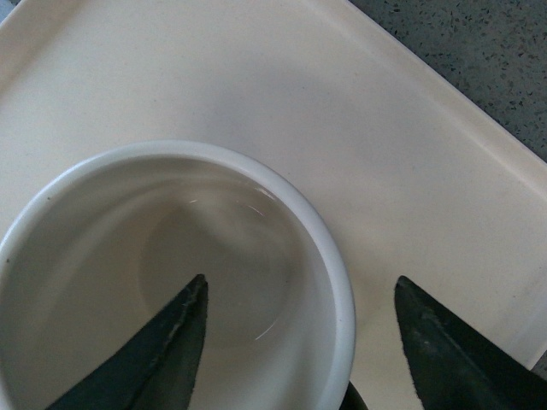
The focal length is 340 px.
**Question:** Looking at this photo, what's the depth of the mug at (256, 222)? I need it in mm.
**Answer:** 171 mm.

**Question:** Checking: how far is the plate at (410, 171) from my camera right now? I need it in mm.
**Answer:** 177 mm.

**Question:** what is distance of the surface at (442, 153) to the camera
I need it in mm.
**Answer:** 178 mm.

